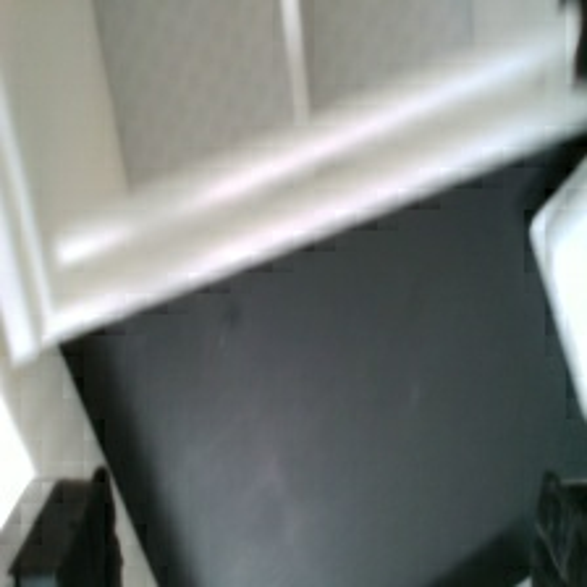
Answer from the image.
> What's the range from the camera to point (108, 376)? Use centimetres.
16.5cm.
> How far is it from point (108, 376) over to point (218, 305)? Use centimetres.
4.8cm.
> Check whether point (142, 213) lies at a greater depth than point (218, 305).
No.
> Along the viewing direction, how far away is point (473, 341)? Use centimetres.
16.5cm.
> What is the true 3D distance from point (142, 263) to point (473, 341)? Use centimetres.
12.6cm.
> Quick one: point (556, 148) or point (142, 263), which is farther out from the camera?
Point (556, 148).
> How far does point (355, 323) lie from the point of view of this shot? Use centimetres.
16.3cm.
